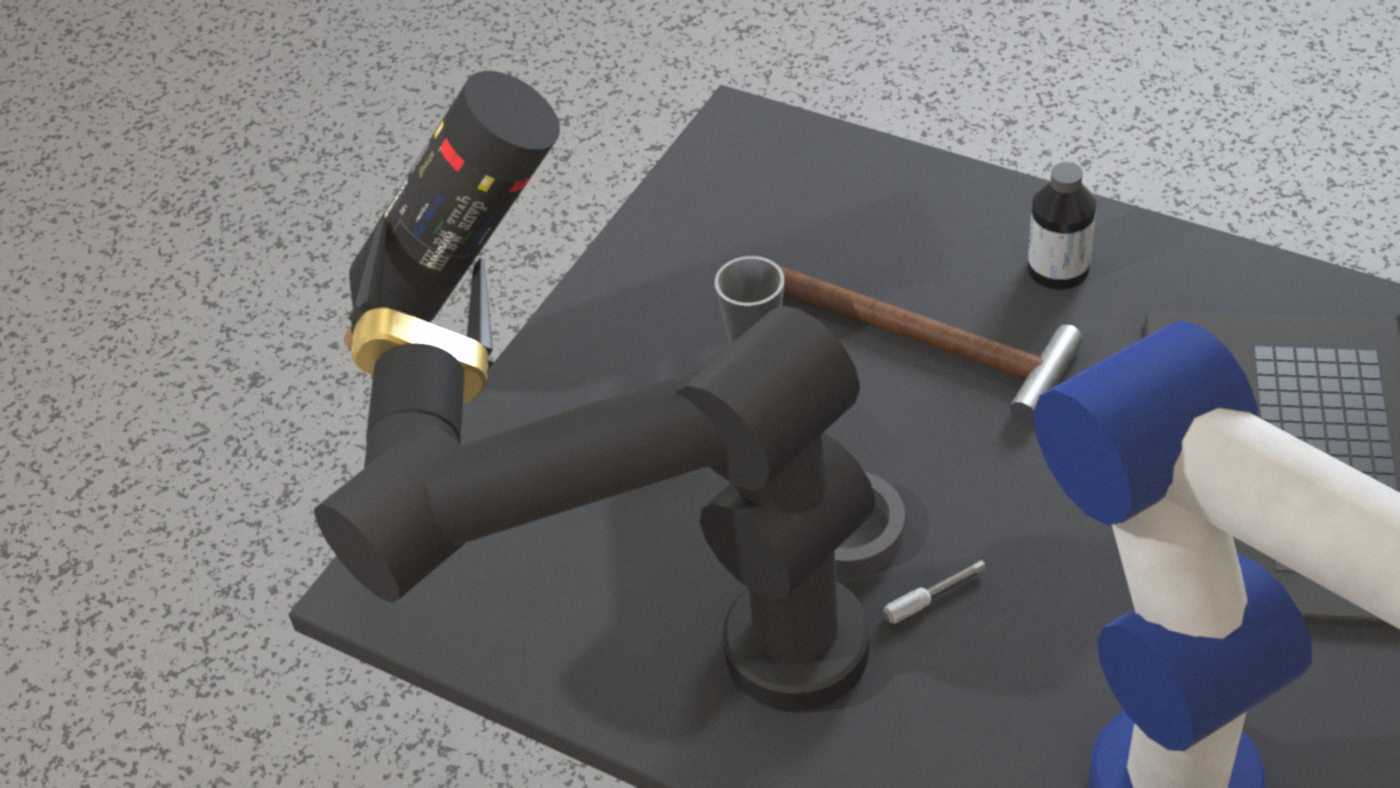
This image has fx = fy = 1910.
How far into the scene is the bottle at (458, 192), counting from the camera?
The bottle at (458, 192) sits about 1.57 meters away.

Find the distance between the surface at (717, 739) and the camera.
The camera is 1.58 meters from the surface at (717, 739).

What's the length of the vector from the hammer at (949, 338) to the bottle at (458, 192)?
The distance is about 0.52 meters.

